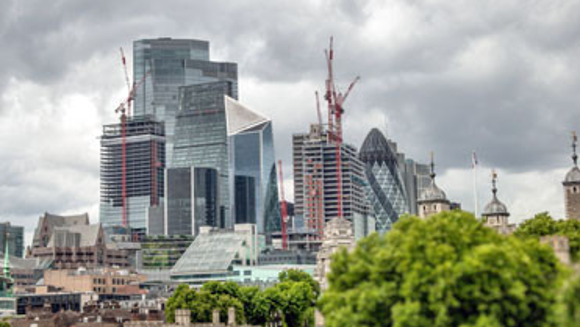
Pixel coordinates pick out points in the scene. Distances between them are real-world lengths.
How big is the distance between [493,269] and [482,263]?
712 millimetres

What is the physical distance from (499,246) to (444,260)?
3206mm

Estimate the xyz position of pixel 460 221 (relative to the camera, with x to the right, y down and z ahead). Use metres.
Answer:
(10.69, 3.64, 61.22)

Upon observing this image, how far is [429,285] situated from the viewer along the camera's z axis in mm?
55514

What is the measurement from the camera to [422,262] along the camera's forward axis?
5702cm

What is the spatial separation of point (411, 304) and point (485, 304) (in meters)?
4.12

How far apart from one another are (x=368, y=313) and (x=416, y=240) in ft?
17.3

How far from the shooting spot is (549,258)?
5974 cm

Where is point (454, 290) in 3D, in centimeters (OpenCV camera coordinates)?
(912, 705, 5411)

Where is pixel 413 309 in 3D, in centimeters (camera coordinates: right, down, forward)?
(694, 818, 5460)

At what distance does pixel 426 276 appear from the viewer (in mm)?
55652

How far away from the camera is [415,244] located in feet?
191

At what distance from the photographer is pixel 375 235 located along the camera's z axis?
65027mm

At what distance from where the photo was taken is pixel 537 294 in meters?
55.0

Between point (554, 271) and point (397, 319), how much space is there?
11041 mm

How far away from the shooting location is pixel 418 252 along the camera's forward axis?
2286 inches

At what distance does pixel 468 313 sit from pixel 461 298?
3.85 feet

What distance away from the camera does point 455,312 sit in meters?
54.6
